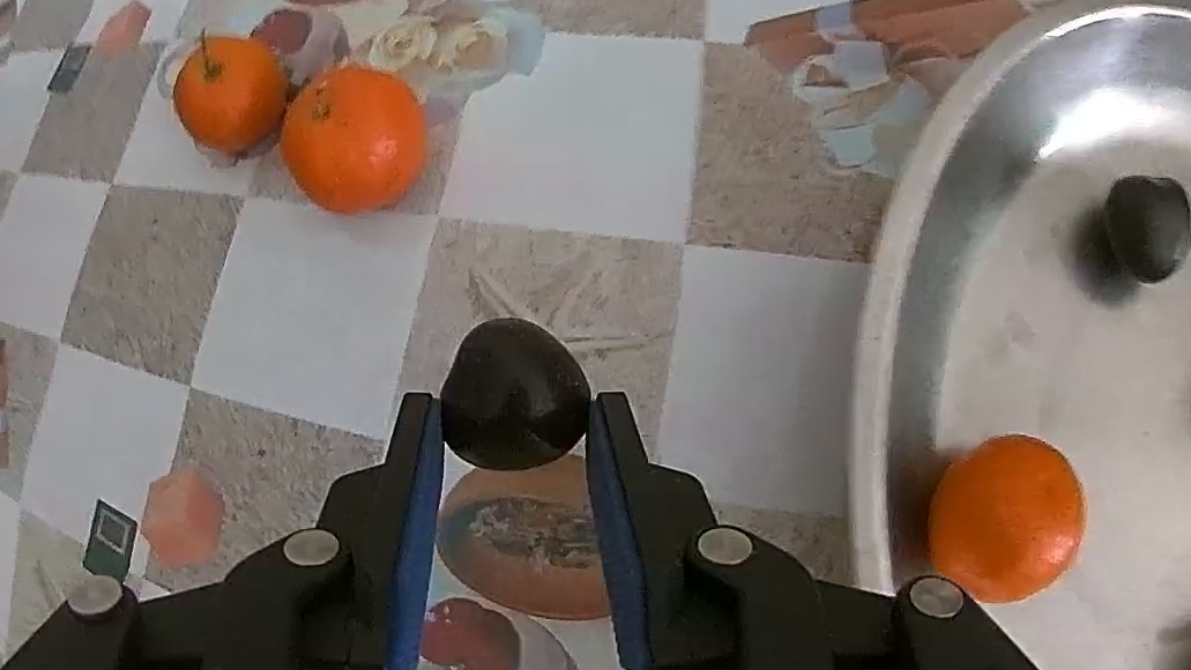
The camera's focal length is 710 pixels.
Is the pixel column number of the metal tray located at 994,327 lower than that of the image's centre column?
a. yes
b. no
b

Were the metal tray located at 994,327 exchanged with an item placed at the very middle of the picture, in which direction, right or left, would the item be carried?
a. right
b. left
a

